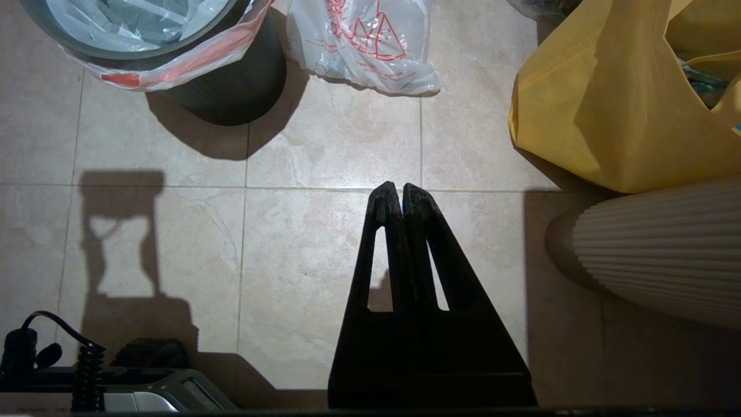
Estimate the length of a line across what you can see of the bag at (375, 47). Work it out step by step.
True size ≈ 24.2 cm
Endpoints: (288, 47), (427, 47)
Size in the image = 427 − 288 = 139 px
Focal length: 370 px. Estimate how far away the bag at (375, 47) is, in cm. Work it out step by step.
Distance = focal length × true size / size in the image = 370 × 24.2 / 139 = 64.4 cm
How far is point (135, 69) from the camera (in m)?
0.386
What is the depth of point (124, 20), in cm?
49.4
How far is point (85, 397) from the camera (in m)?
0.360
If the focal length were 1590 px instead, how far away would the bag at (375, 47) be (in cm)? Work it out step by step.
Distance = focal length × true size / size in the image = 1590 × 24.2 / 139 = 276.8 cm
